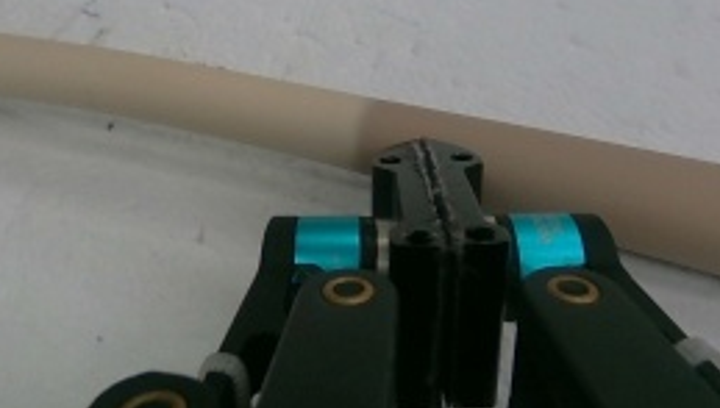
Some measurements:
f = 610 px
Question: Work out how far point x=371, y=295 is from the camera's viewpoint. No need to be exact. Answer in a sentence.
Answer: The photo places point x=371, y=295 at a depth of 7 cm.

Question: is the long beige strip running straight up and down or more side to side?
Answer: side to side, slightly slanted

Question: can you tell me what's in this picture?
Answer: a black robot gripper with bright teal parts is in front of a long beige strip that runs between pale, whitish surfaces.

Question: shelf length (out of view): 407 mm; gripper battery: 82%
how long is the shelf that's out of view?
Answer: the shelf is 407 mm long.

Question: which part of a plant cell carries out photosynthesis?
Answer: the chloroplast

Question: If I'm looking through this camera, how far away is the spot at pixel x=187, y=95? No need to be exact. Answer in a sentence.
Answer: In this image, the depth of the spot at pixel x=187, y=95 is roughly 11 cm.

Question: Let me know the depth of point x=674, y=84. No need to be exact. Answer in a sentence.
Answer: The distance from the camera to point x=674, y=84 is 13 cm.

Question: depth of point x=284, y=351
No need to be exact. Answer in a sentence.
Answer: The camera sees point x=284, y=351 at a depth of 6 cm.

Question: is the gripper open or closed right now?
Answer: the gripper is closed, with its two jaws pressed together.

